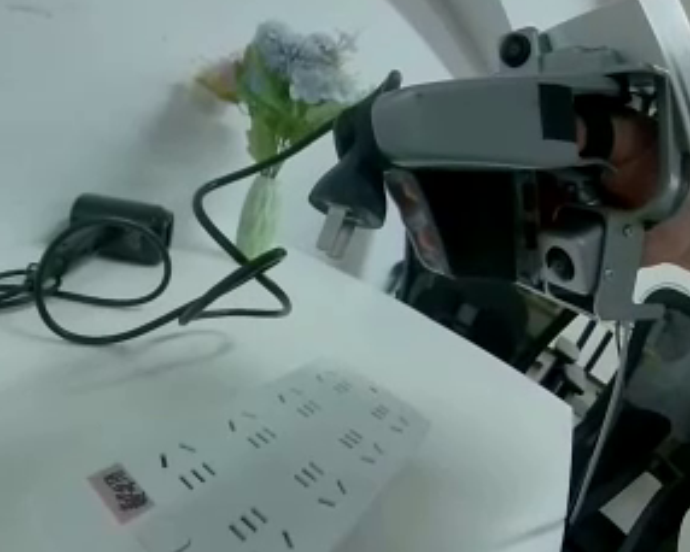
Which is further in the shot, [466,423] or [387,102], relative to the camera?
[466,423]

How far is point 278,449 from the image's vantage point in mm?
203

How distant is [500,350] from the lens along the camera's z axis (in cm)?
101.7

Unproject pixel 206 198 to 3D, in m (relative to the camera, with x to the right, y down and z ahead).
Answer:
(-0.224, -0.139, 0.598)

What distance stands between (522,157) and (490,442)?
0.923ft

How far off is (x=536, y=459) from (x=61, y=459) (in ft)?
1.33

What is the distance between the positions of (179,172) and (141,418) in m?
0.46

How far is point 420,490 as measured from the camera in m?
0.23

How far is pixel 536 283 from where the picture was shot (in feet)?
0.73

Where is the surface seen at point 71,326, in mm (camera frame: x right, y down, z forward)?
(-219, 31, 240)

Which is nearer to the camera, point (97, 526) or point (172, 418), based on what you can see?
point (97, 526)

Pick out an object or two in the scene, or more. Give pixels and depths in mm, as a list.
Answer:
- plug [351, 181]: 137 mm

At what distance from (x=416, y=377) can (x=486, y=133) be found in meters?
0.30

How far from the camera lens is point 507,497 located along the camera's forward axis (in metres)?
0.26

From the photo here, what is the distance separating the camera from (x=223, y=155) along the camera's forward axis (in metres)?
0.60

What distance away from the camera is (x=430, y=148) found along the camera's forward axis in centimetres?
13.0

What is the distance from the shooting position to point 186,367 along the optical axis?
248mm

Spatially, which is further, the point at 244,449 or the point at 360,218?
the point at 244,449
